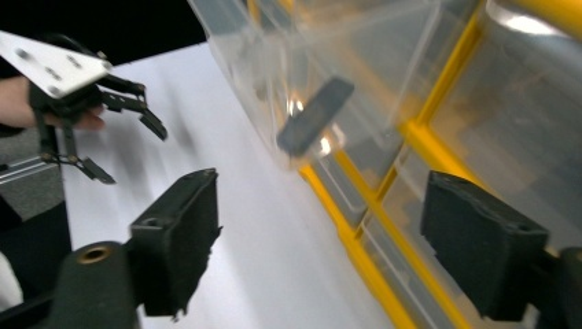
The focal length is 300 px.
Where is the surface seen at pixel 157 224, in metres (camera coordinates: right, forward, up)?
(-0.029, 0.065, -0.013)

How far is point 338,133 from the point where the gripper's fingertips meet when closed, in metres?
0.050

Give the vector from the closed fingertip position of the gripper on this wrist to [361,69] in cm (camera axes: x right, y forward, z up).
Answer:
(2.0, 0.9, 4.5)

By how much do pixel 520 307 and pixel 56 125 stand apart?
0.403 m

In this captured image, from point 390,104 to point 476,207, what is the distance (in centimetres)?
8.8

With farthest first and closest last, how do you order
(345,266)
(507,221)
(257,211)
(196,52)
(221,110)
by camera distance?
(196,52), (221,110), (257,211), (345,266), (507,221)

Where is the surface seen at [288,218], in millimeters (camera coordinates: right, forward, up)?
(-2, 371, -68)

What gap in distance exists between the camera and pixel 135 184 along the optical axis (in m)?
0.397

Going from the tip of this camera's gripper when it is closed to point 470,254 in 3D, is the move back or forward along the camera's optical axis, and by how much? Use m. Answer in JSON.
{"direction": "back", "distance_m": 0.036}

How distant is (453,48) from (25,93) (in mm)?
388

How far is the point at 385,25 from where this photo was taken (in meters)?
0.107

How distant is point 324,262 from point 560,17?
0.300 metres

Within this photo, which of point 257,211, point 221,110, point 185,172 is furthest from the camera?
point 221,110

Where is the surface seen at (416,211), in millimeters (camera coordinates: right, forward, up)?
(88, 208, -33)

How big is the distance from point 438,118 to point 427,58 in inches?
1.72

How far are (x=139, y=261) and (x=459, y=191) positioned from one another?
0.082 metres

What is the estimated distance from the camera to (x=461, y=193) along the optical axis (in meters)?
0.080

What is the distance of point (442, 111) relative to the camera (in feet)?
0.523

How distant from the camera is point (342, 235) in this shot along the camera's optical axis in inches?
13.38

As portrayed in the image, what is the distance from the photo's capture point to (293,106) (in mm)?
123

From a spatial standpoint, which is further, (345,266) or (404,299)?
(345,266)

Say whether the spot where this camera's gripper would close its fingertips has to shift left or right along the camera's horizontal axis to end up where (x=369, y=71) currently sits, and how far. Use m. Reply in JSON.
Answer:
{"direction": "right", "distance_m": 0.025}

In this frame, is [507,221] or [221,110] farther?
[221,110]

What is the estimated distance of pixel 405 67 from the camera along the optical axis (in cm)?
13.3

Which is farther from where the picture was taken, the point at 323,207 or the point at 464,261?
the point at 323,207

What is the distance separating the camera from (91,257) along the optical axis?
62mm

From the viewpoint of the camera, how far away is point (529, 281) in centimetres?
6.6
